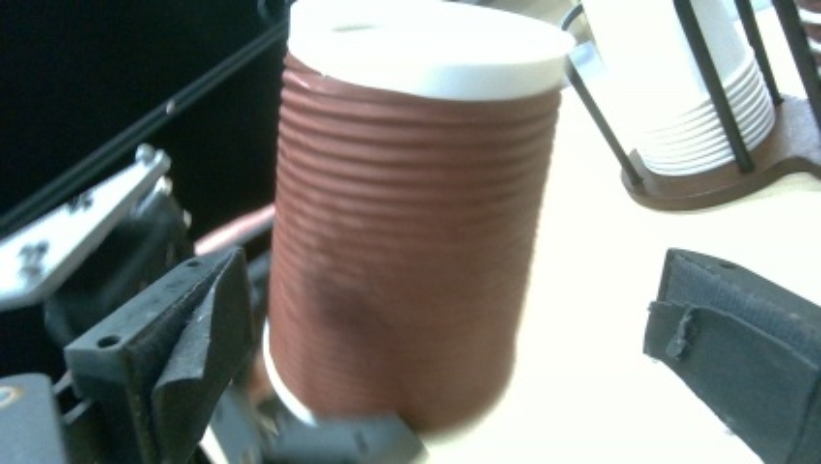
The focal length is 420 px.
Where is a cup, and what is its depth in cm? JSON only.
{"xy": [407, 240], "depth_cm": 9.5}
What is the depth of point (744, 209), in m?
0.235
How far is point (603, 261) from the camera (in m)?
0.273
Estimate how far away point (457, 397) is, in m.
0.118
